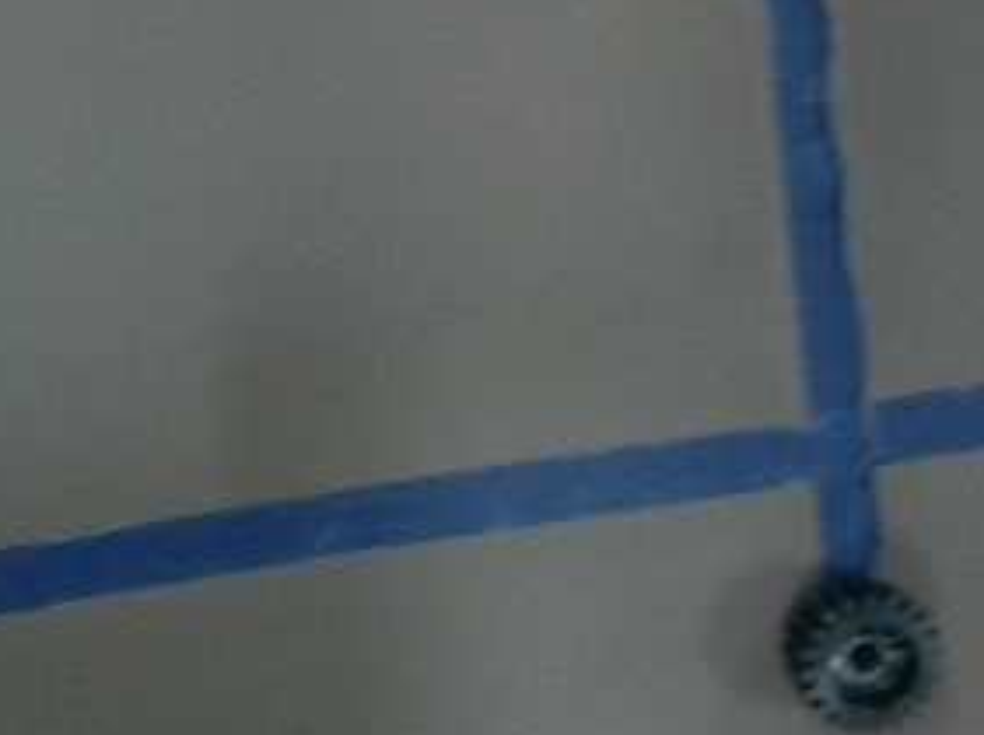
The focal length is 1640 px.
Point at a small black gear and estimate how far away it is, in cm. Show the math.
Pixel: (863, 656)
Opposite edges: (786, 654), (940, 654)
Size in the image = 940 − 786 = 154 px
Physical size ≈ 2.3 cm
Depth = focal length × physical size ÷ size in the image = 1640 × 2.3 ÷ 154 = 24.5 cm
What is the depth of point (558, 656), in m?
0.26
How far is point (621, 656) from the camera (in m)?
0.26
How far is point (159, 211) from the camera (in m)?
0.24
